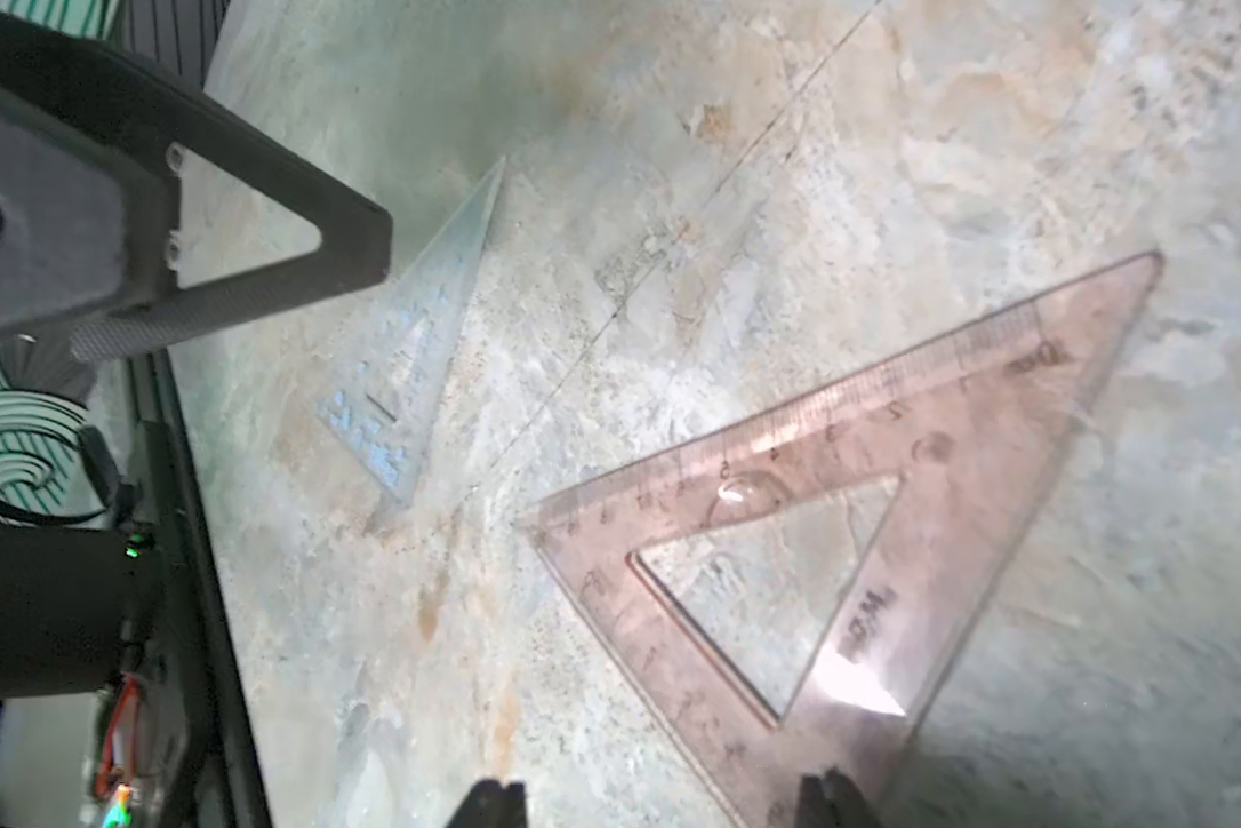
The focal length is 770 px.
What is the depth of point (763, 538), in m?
0.111
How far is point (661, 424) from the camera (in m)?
0.131
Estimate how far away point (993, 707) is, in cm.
8.5
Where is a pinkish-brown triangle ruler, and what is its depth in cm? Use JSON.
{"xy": [953, 534], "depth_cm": 9.1}
